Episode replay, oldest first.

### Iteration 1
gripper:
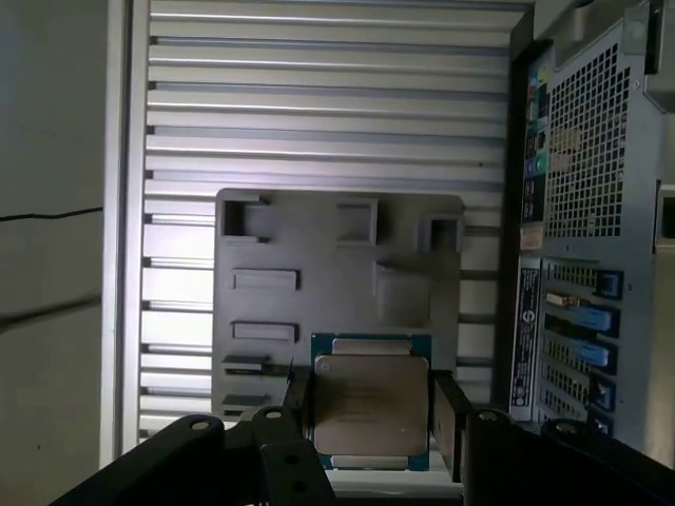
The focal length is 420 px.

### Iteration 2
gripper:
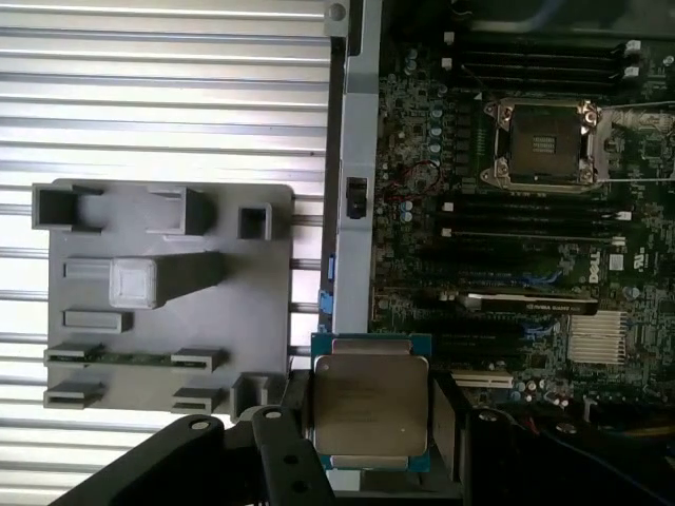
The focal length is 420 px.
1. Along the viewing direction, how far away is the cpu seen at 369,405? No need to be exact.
0.16 metres.
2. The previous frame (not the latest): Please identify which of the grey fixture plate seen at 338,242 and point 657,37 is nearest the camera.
Point 657,37.
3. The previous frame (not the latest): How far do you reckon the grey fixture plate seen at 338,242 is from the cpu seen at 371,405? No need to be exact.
0.20 metres.
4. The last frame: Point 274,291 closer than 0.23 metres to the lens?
No.
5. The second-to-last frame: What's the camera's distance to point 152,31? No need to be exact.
0.37 metres.
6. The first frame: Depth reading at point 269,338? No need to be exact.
0.36 metres.
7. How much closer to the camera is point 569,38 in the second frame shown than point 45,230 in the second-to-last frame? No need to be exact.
0.86 metres.
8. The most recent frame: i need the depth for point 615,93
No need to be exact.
0.34 metres.
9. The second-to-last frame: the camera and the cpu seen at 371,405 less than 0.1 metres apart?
No.
